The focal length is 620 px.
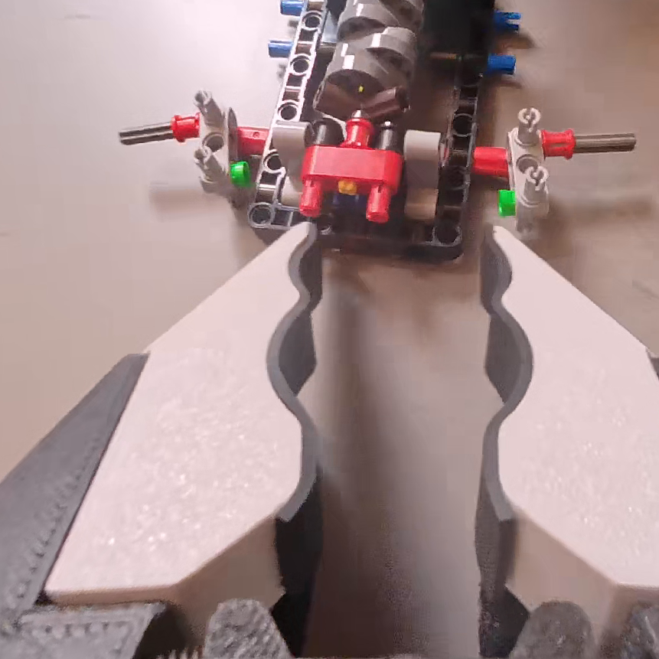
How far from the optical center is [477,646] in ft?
0.44

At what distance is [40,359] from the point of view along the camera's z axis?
0.570 ft

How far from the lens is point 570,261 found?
0.15 metres

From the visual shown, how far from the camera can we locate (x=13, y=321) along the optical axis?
17.8cm

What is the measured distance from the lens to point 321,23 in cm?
17.1

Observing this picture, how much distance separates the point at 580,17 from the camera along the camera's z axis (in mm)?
169

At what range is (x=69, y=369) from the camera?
171 mm

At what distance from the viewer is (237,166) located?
0.523 feet

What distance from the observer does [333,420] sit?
0.15 meters
